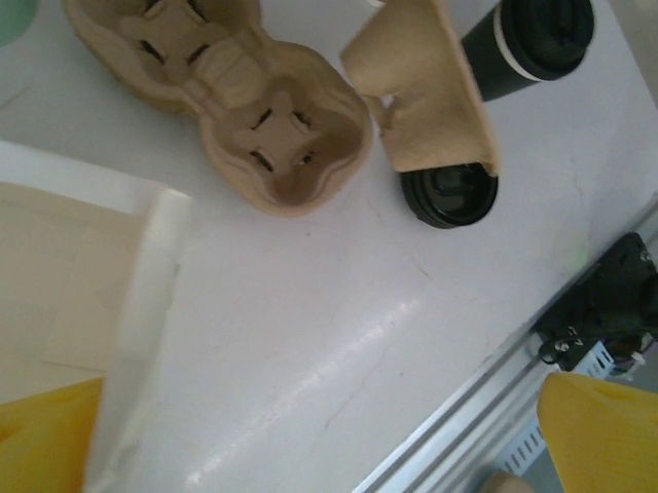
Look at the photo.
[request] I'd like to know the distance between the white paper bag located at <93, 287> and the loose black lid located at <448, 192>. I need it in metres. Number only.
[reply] 0.311
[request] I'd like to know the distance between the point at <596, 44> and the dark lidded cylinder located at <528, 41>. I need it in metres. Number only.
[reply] 0.281
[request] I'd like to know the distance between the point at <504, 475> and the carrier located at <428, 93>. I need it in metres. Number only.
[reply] 0.398
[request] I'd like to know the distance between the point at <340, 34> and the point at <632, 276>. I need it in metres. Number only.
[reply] 0.397
